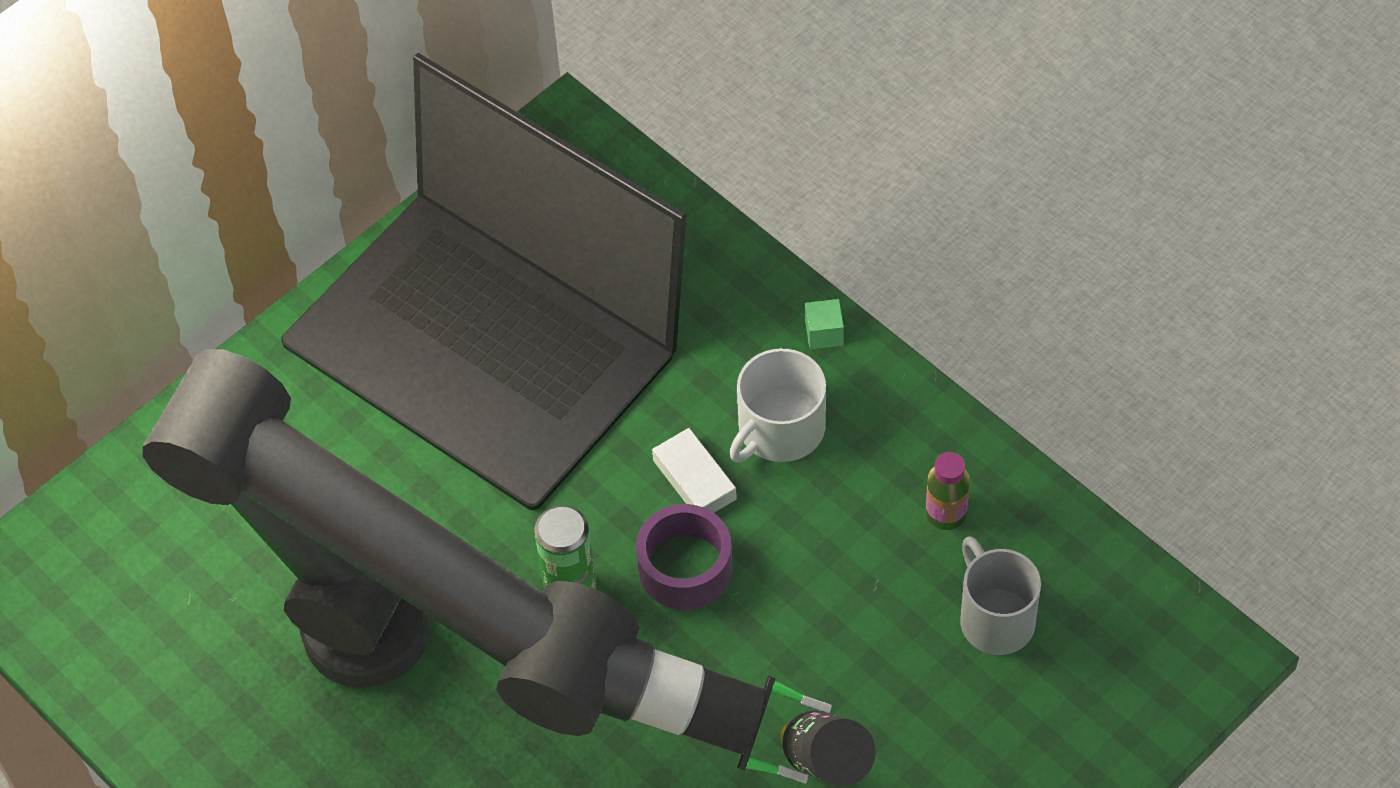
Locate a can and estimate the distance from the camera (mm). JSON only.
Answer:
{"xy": [565, 547], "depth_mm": 2852}

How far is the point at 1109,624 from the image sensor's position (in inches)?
115.63

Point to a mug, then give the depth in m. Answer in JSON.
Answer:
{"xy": [998, 599], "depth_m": 2.952}

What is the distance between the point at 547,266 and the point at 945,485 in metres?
0.518

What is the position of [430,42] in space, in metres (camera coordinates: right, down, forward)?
(-0.289, -0.376, 3.139)

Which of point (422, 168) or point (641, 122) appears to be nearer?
point (422, 168)

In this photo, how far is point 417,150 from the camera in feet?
10.412

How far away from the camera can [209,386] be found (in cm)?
266.7

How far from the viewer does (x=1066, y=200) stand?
4.219m

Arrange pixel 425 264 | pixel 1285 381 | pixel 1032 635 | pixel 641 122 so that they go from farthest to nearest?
pixel 641 122, pixel 1285 381, pixel 425 264, pixel 1032 635

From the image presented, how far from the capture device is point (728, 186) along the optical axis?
13.954 feet

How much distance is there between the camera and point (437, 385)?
3.100 m

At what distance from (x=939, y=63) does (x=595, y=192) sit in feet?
4.775

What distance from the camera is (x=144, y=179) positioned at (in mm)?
2915

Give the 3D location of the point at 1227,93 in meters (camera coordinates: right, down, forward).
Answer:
(0.776, -0.442, 4.311)

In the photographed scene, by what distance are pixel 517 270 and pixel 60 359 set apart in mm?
499

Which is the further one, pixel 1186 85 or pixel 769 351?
pixel 1186 85

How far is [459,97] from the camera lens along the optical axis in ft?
10.026

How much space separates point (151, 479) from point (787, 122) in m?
1.511
